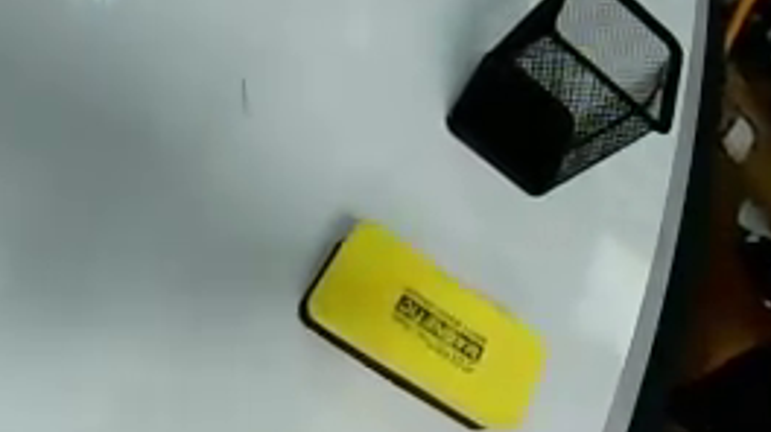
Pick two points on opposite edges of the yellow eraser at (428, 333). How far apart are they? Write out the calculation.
Actual span ≈ 5.1 cm
Endpoints: (397, 381), (460, 286)
Span in the image = sqrt((460 - 397)^2 + (381 - 286)^2) = 114 px
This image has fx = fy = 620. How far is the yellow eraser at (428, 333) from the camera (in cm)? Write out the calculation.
Distance = focal length * actual span / span in the image = 620 * 5.1 / 114 = 27.7 cm
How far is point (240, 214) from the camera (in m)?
0.273
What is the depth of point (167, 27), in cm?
29.1
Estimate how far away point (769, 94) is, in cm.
208.7
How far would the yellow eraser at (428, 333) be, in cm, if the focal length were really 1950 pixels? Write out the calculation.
Distance = focal length * actual span / span in the image = 1950 * 5.1 / 114 = 87.2 cm
